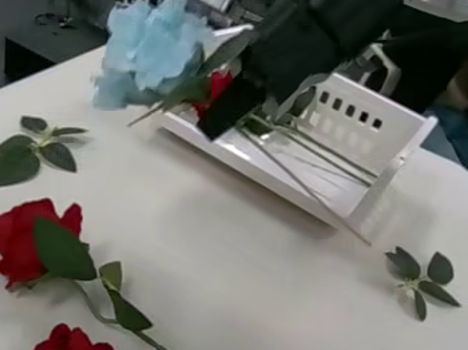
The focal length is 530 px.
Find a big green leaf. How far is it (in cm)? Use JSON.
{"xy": [56, 249], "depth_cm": 43.9}
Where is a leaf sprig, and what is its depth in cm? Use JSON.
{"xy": [19, 156], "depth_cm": 61.4}
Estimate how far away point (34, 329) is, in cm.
44.9
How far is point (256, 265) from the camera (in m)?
0.603
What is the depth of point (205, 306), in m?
0.529
